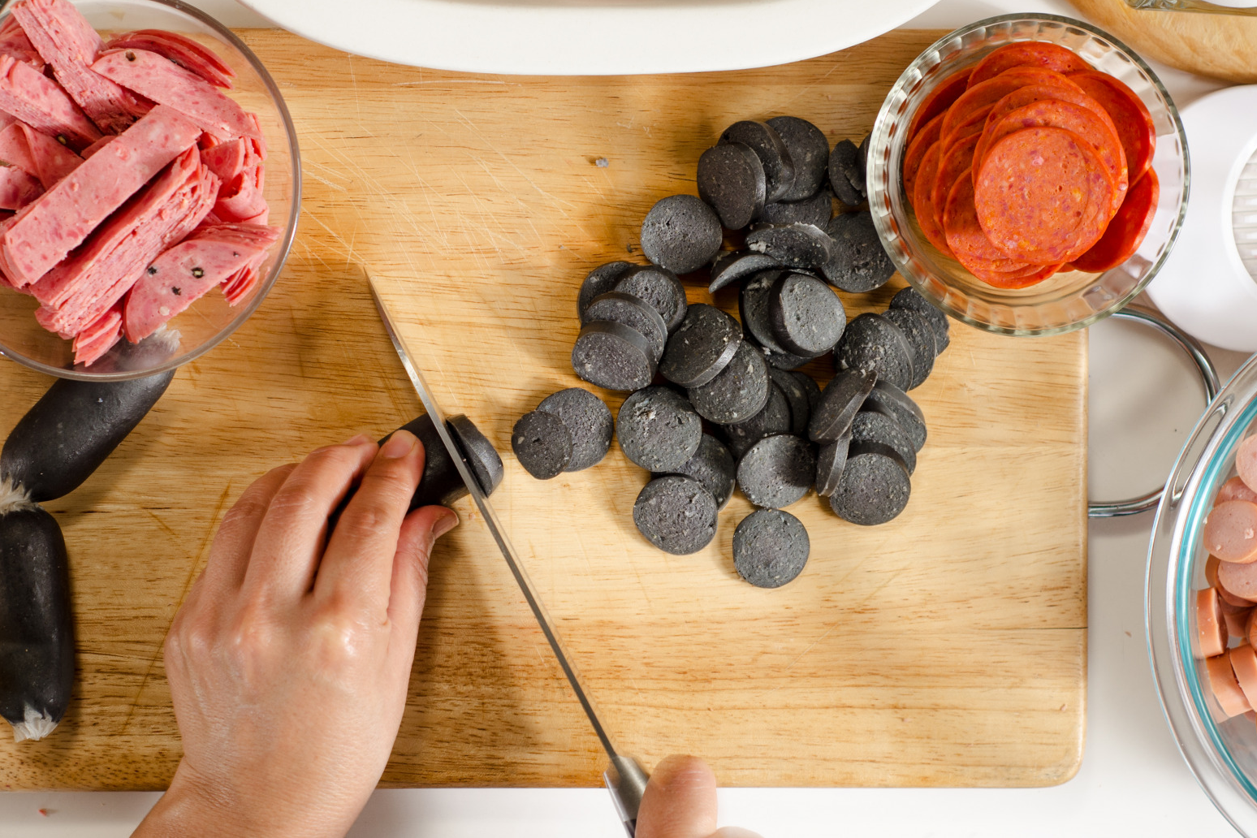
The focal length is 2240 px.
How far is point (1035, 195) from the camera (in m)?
0.797
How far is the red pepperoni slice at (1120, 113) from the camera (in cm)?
82.3
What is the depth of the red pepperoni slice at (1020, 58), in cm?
82.9
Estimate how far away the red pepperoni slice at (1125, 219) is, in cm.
82.2
